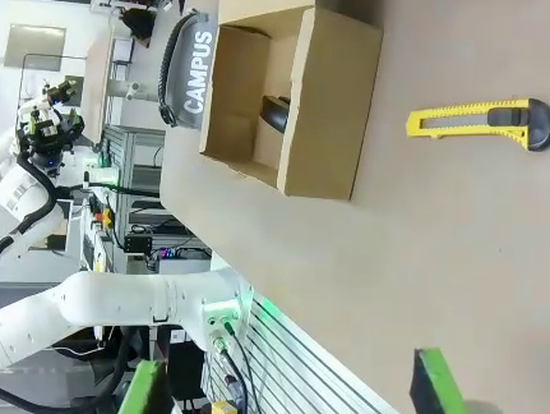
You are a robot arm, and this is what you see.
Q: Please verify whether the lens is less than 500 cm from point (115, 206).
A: yes
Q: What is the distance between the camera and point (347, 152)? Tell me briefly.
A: The distance from the camera to point (347, 152) is 46.3 cm.
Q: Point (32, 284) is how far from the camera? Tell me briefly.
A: Seen from the camera, point (32, 284) lies at a depth of 524.2 cm.
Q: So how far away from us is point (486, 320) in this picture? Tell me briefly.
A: The distance between the lens and point (486, 320) is 32.8 cm.
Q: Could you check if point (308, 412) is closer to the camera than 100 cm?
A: yes
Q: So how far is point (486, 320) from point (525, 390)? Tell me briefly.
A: In the real scene, point (486, 320) and point (525, 390) are separated by 6.4 cm, point to point.
